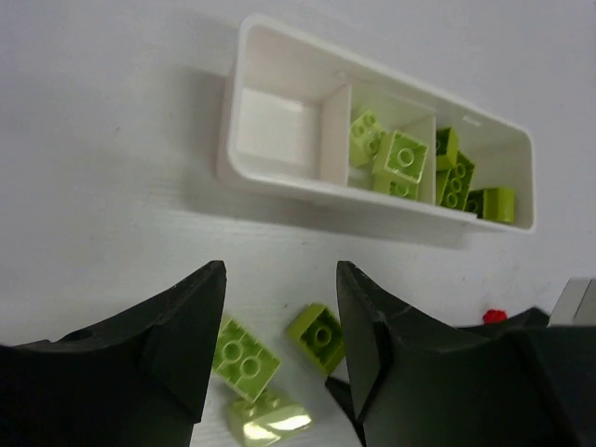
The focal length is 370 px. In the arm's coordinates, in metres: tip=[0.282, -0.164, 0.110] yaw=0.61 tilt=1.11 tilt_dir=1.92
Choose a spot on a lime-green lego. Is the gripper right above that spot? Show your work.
Lime-green lego: pixel (315, 330)
Going straight down, the gripper lands at: (217, 275)
Error right in the image ~ 0.065 m
Error up in the image ~ -0.038 m
Image right, in the arm's axes = (cos(yaw), sin(yaw)) = (cos(0.61), sin(0.61)) = (0.820, 0.573)
Image up, in the arm's axes = (-sin(yaw), cos(yaw)) = (-0.573, 0.820)
Move = error right * image right + error up * image up = 0.065 * (0.820, 0.573) + (-0.038) * (-0.573, 0.820) = (0.075, 0.006) m
New position = tip + move = (0.282, -0.164) + (0.075, 0.006) = (0.357, -0.158) m
Length of the move = sqrt(0.075**2 + 0.006**2) = 0.075 m
Lined up (within 0.02 m)? 0.075 >= 0.02, so no
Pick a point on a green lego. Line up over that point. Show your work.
Green lego: pixel (267, 421)
Going straight down, the gripper lands at: (217, 275)
Error right in the image ~ 0.026 m
Error up in the image ~ -0.089 m
Image right, in the arm's axes = (cos(yaw), sin(yaw)) = (cos(0.61), sin(0.61)) = (0.820, 0.573)
Image up, in the arm's axes = (-sin(yaw), cos(yaw)) = (-0.573, 0.820)
Move = error right * image right + error up * image up = 0.026 * (0.820, 0.573) + (-0.089) * (-0.573, 0.820) = (0.072, -0.058) m
New position = tip + move = (0.282, -0.164) + (0.072, -0.058) = (0.354, -0.222) m
Length of the move = sqrt(0.072**2 + (-0.058)**2) = 0.092 m
Lined up already (within 0.02 m)? 0.092 >= 0.02, so no
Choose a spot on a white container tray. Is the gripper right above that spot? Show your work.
White container tray: pixel (296, 88)
Going straight down, the gripper lands at: (217, 275)
Error right in the image ~ 0.048 m
Error up in the image ~ 0.136 m
Image right, in the arm's axes = (cos(yaw), sin(yaw)) = (cos(0.61), sin(0.61)) = (0.820, 0.573)
Image up, in the arm's axes = (-sin(yaw), cos(yaw)) = (-0.573, 0.820)
Move = error right * image right + error up * image up = 0.048 * (0.820, 0.573) + 0.136 * (-0.573, 0.820) = (-0.039, 0.139) m
New position = tip + move = (0.282, -0.164) + (-0.039, 0.139) = (0.243, -0.025) m
Length of the move = sqrt((-0.039)**2 + 0.139**2) = 0.144 m
Lined up (within 0.02 m)? 0.144 >= 0.02, so no
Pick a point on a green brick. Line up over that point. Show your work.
Green brick: pixel (367, 132)
Going straight down, the gripper lands at: (217, 275)
Error right in the image ~ 0.109 m
Error up in the image ~ 0.112 m
Image right, in the arm's axes = (cos(yaw), sin(yaw)) = (cos(0.61), sin(0.61)) = (0.820, 0.573)
Image up, in the arm's axes = (-sin(yaw), cos(yaw)) = (-0.573, 0.820)
Move = error right * image right + error up * image up = 0.109 * (0.820, 0.573) + 0.112 * (-0.573, 0.820) = (0.025, 0.154) m
New position = tip + move = (0.282, -0.164) + (0.025, 0.154) = (0.307, -0.010) m
Length of the move = sqrt(0.025**2 + 0.154**2) = 0.156 m
Lined up already (within 0.02 m)? 0.156 >= 0.02, so no
